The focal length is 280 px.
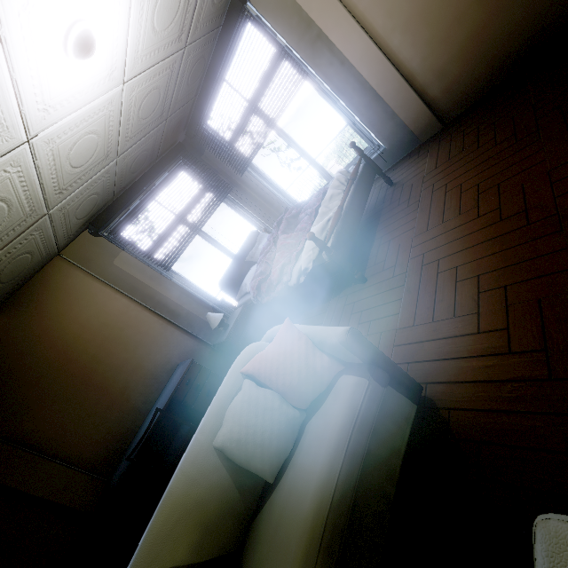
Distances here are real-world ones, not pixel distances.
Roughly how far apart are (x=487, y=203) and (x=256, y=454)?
2318 millimetres

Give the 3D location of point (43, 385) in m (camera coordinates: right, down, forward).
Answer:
(-2.66, 1.12, 3.13)

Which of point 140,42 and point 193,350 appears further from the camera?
point 193,350

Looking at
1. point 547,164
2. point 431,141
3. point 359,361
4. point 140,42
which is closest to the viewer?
point 359,361

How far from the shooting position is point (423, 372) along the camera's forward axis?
5.62ft

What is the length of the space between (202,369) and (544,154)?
3.68m

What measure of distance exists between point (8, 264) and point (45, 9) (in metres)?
2.24

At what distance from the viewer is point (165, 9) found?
2.34 metres

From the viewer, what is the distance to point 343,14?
10.00 feet

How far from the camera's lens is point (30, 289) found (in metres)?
3.33

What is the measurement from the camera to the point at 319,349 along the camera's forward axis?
64.1 inches

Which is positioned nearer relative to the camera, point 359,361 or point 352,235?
point 359,361

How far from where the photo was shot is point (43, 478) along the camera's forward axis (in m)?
2.90

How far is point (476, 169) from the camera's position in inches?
97.6

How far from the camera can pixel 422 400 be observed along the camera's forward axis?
1.61 m

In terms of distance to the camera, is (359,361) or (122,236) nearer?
(359,361)

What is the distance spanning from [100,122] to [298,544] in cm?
335

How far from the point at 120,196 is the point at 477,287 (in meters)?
4.29

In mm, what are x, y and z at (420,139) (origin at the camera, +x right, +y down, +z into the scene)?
(1782, -1886, 3715)

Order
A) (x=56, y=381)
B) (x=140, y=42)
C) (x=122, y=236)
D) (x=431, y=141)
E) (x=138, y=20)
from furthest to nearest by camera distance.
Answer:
(x=122, y=236), (x=431, y=141), (x=56, y=381), (x=140, y=42), (x=138, y=20)

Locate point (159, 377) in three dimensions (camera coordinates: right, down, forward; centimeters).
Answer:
(-165, 124, 375)

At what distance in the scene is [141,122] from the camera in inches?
128

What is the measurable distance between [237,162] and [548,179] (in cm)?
412
